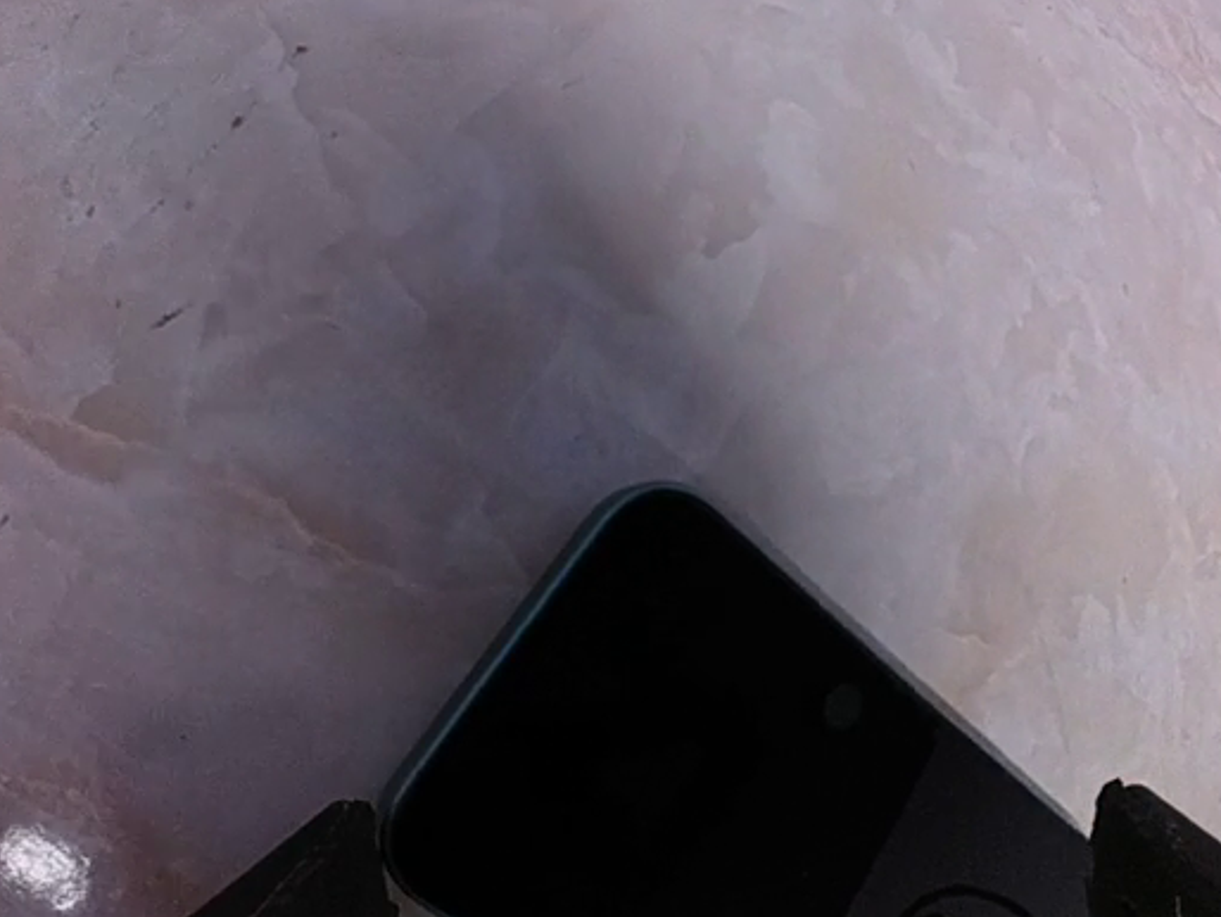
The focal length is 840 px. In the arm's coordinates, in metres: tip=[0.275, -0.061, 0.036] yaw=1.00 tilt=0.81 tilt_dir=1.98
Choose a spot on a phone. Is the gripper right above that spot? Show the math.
Phone: pixel (685, 797)
Spot straight below the gripper: (652, 809)
Offset right in the picture ≈ 0.005 m
Offset up in the picture ≈ 0.002 m
Picture right, in the arm's axes = (cos(yaw), sin(yaw)) = (cos(1.00), sin(1.00)) = (0.540, 0.841)
Picture up, in the arm's axes = (-sin(yaw), cos(yaw)) = (-0.841, 0.540)
Move = offset right * picture right + offset up * picture up = 0.005 * (0.540, 0.841) + 0.002 * (-0.841, 0.540) = (0.001, 0.005) m
Target = tip + move = (0.275, -0.061) + (0.001, 0.005) = (0.276, -0.056) m
Length of the move = sqrt(0.001^2 + 0.005^2) = 0.005 m
Lined up (within 0.02 m)? 0.005 < 0.02, so yes
